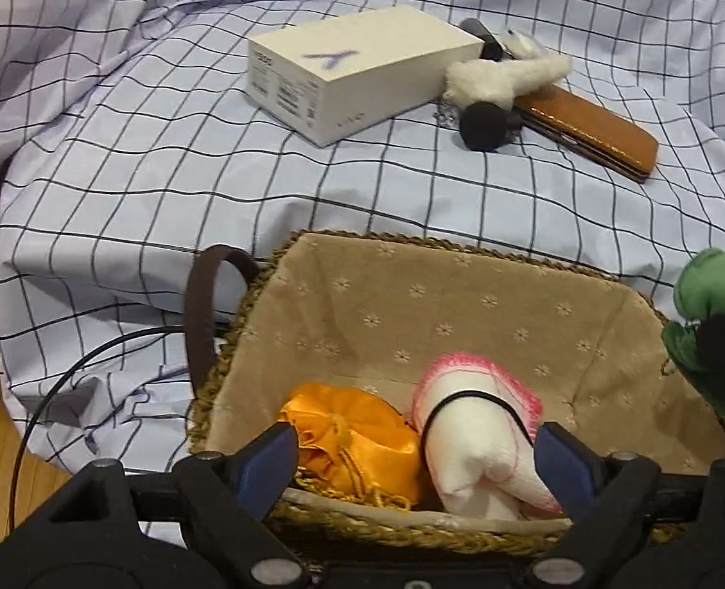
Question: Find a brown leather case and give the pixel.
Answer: column 589, row 132

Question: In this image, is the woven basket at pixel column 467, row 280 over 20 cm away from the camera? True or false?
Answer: True.

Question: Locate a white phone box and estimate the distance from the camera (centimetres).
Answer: column 352, row 71, 29.1 cm

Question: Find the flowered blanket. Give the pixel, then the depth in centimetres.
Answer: Not in frame.

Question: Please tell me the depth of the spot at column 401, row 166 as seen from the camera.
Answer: 30.1 cm.

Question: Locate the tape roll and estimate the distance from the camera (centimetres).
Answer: Not visible.

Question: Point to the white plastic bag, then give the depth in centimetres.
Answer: Not in frame.

